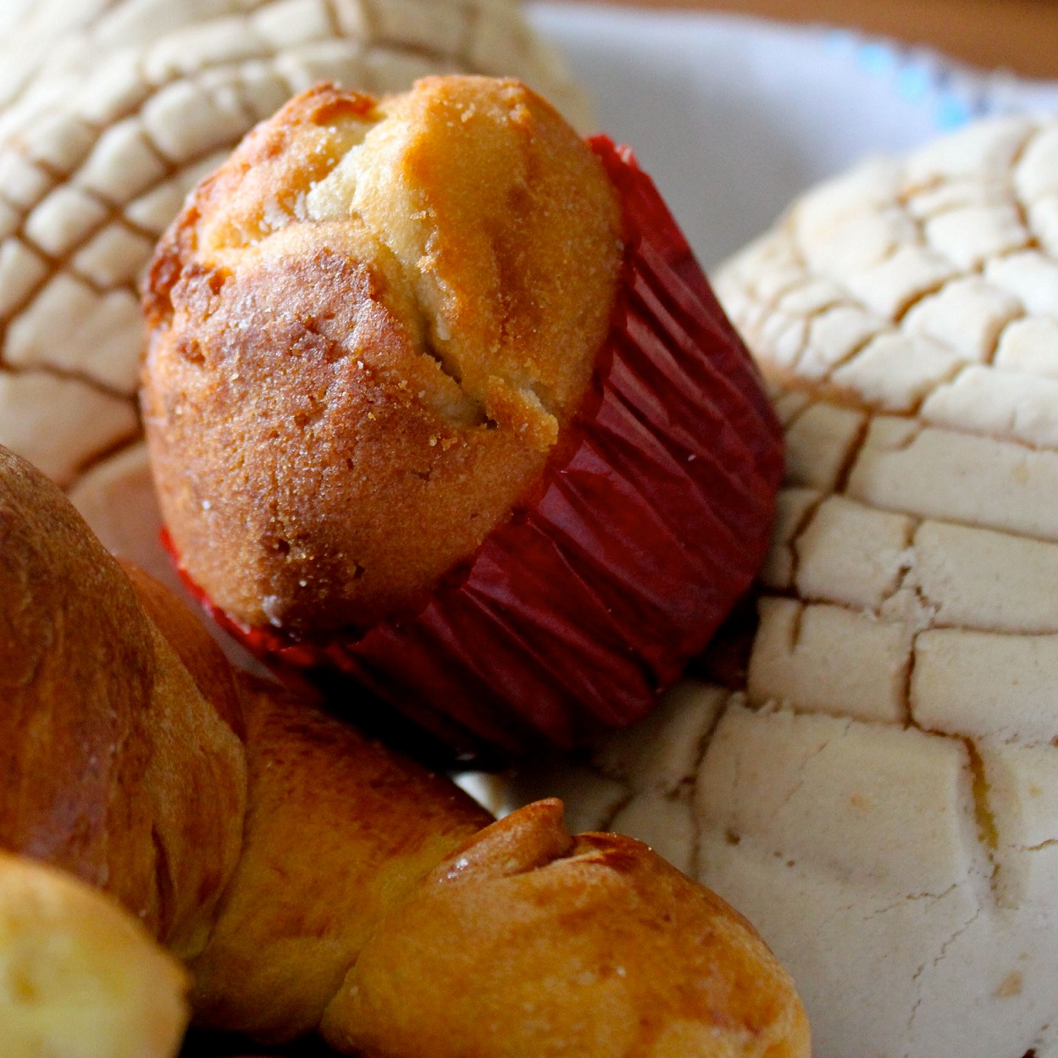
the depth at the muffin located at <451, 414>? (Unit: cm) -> 21.0cm
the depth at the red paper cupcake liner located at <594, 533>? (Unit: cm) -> 21.9cm
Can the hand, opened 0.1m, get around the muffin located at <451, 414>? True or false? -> true
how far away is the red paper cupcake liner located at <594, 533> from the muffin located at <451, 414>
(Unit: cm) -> 2.1cm
